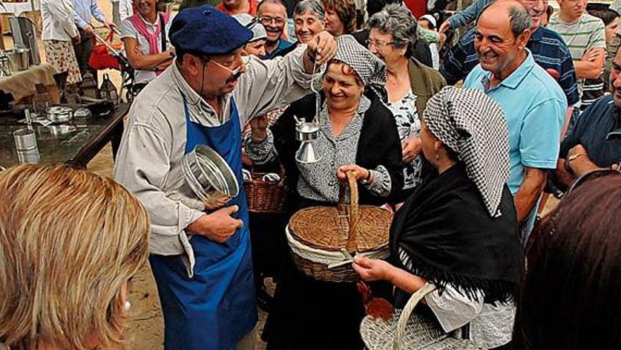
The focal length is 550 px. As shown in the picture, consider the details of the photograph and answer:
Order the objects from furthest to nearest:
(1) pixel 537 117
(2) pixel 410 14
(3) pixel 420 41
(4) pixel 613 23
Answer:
(4) pixel 613 23
(3) pixel 420 41
(2) pixel 410 14
(1) pixel 537 117

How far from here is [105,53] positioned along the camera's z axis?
7.48 m

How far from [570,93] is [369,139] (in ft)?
5.81

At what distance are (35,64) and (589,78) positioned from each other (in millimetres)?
5542

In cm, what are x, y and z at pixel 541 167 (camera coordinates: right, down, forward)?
(111, -4, 262)

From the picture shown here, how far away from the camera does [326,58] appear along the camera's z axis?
243cm

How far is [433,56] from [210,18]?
2.94 m

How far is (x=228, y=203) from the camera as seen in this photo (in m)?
2.32

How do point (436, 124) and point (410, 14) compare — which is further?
point (410, 14)

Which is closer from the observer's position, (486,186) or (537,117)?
(486,186)

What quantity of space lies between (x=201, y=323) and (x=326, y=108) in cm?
116

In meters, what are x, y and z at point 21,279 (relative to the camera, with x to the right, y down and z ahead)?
(-0.60, 0.22, 1.15)

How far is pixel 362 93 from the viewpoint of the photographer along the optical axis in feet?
8.89

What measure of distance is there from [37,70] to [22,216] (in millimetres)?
5415

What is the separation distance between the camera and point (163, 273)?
228cm

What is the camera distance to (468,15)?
5.11 meters

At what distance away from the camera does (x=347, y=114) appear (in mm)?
2677

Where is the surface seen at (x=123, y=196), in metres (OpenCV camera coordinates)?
(-0.44, 0.05, 1.29)

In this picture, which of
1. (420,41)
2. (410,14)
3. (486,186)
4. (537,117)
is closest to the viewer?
(486,186)

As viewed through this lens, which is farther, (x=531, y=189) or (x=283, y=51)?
(x=283, y=51)

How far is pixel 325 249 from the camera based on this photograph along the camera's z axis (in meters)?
2.17

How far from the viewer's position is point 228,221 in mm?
2182

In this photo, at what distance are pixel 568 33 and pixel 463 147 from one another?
3.17 m
